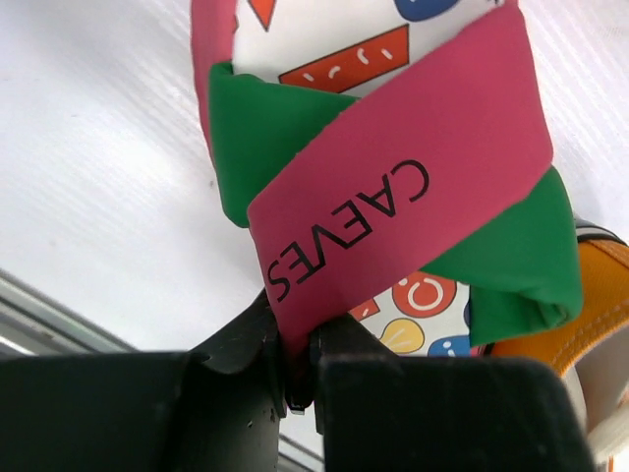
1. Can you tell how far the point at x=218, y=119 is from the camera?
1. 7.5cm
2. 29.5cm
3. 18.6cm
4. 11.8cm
4
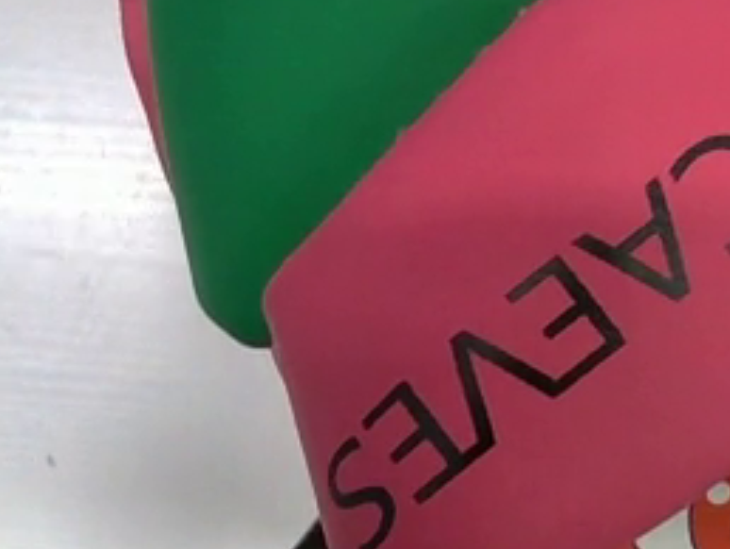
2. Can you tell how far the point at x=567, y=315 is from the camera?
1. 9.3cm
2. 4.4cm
1
